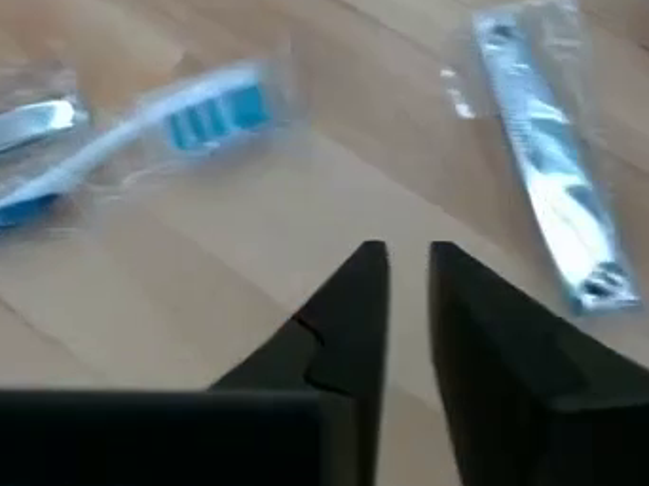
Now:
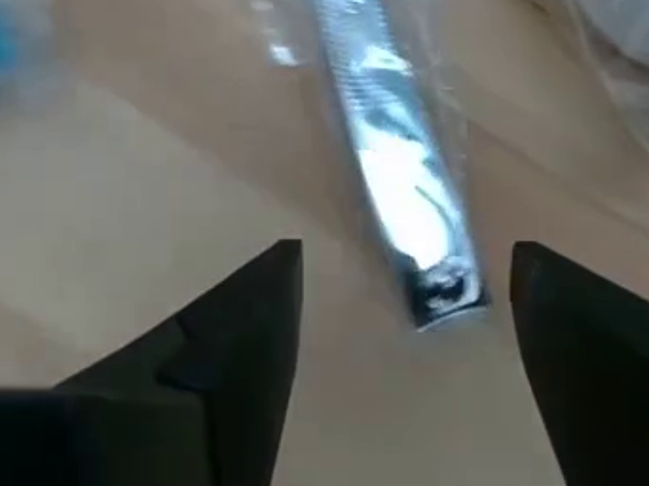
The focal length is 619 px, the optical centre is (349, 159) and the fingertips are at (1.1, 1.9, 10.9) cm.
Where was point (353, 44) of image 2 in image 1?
[518, 99]
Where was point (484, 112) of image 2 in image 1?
[629, 149]
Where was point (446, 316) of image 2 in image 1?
[601, 308]
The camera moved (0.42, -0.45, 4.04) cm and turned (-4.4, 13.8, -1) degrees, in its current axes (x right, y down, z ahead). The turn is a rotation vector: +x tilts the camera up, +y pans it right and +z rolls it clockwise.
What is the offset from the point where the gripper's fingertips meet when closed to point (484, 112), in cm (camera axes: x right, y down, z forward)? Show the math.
Same point in image 1: (629, 149)
Lens distortion: small, but there's too little parallax to triangulate reliably
Estimated depth ≈ 12.4 cm
Right of the camera = (x − centre x) × depth / focal length = (484 − 349) × 12.4 / 619 = 2.7 cm
Down from the camera = (y − centre y) × depth / focal length = (112 − 159) × 12.4 / 619 = -0.9 cm
From the fingertips = (right, down, depth) − fingertips = (2.7, -0.9, 12.4) − (1.1, 1.9, 10.9) = (1.6, -2.8, 1.5) cm
Between the fingers? no
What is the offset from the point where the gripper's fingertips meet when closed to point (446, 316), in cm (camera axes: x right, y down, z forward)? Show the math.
Same point in image 1: (601, 308)
Lens distortion: small
With the camera's turn undone = (601, 308) rotated by (4.4, -13.8, 1) degrees = (435, 253)
Parallax in y = 253 − 316 = -63 px
Pixels from centre = 253 − 159 = 94 px
Depth = (focal length × move down − pixels from centre × move ahead) / parallax = (619 × (-0.45) − 94 × 4.04) / (-63) = (-278.55 − 379.76) / (-63) = -658.31 / (-63) = 10.4 cm
Right of the camera = (x − centre x) × depth / focal length = (446 − 349) × 10.4 / 619 = 1.6 cm
Down from the camera = (y − centre y) × depth / focal length = (316 − 159) × 10.4 / 619 = 2.6 cm
From the fingertips = (right, down, depth) − fingertips = (1.6, 2.6, 10.4) − (1.1, 1.9, 10.9) = (0.5, 0.7, -0.5) cm
Between the fingers? yes
